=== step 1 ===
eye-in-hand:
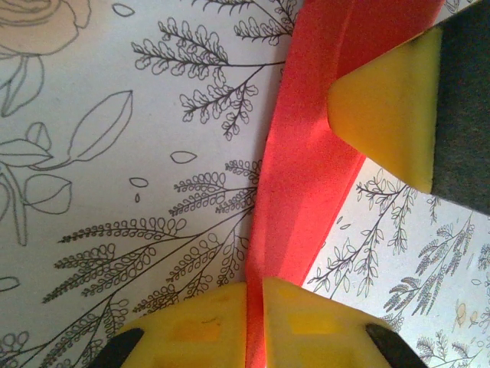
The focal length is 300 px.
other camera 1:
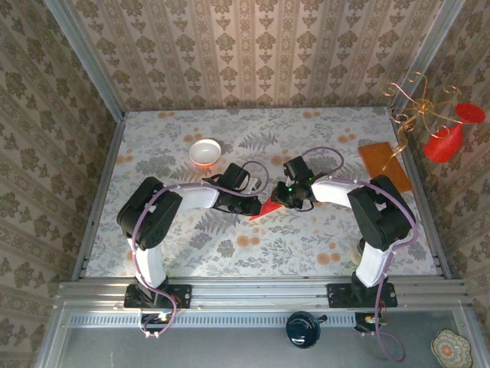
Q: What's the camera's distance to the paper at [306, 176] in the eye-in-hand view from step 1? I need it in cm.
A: 10.0
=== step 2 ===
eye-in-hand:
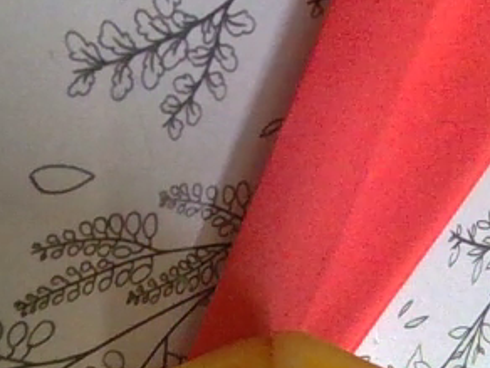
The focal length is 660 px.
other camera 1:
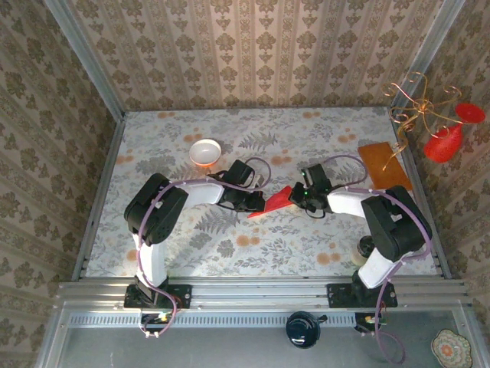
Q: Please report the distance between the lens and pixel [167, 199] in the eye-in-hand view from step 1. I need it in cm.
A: 7.9
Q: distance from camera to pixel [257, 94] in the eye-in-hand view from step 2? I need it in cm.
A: 8.6
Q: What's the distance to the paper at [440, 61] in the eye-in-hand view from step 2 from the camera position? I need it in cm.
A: 9.8
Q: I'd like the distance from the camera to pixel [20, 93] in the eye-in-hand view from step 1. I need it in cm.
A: 6.1
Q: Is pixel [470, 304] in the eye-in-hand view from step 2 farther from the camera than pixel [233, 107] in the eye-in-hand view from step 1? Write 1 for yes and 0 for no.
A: 1
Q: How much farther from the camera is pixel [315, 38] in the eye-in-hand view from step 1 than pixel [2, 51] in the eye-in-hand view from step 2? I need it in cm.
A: 2.9
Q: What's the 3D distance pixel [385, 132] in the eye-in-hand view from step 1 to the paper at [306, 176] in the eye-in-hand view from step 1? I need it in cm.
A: 3.2
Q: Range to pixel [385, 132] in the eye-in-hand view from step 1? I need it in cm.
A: 7.3
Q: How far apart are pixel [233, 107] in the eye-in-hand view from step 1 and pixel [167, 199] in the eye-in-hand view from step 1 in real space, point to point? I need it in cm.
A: 3.2
